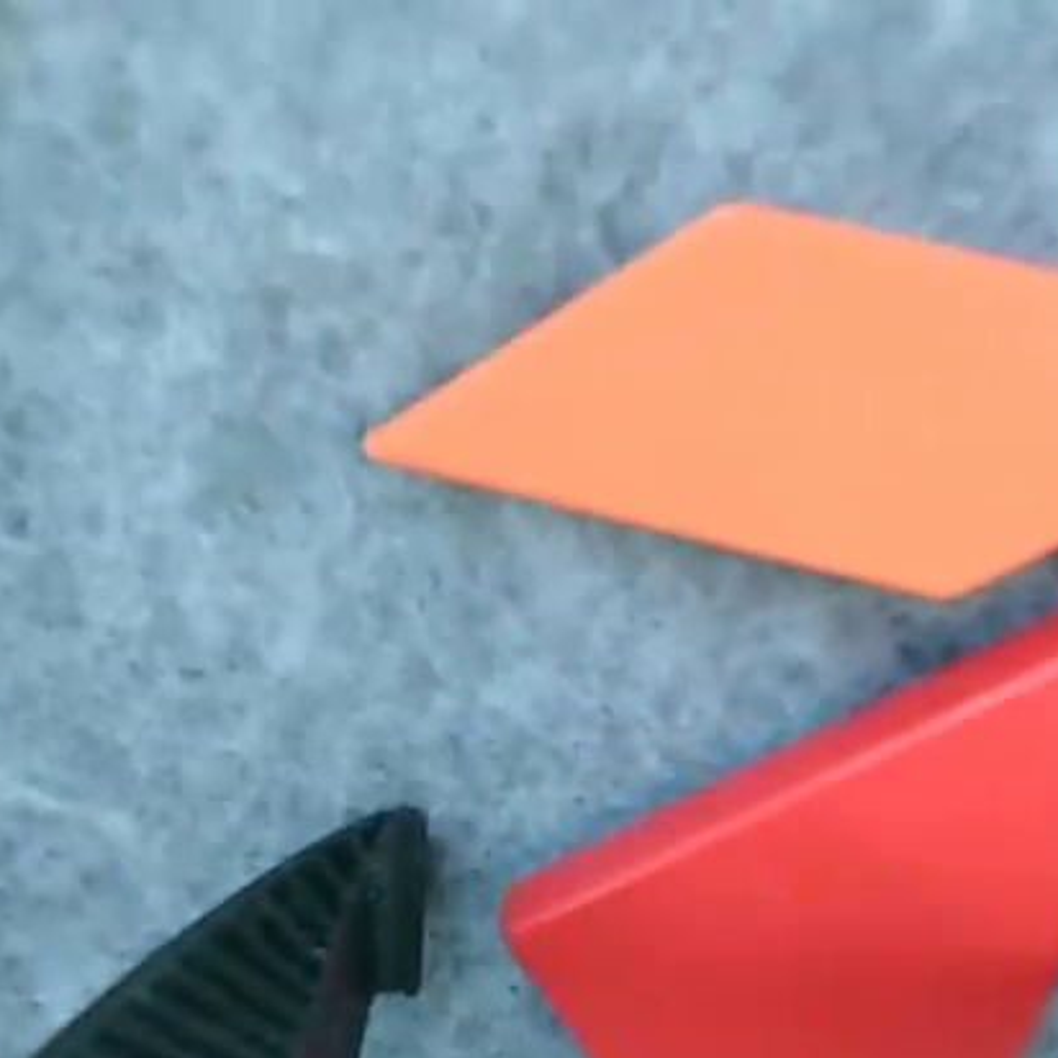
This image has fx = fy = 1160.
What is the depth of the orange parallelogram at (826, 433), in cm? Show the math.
Physical size ≈ 2.5 cm
Endpoints: (797, 566), (871, 230)
Apparent size = √((871 - 797)² + (566 - 230)²) = 344 px
Distance from the camera = focal length · physical size / apparent size = 1160 · 2.5 / 344 = 8.4 cm
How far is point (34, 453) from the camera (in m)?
0.107
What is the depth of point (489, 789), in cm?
11.2
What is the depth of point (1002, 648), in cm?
9.7
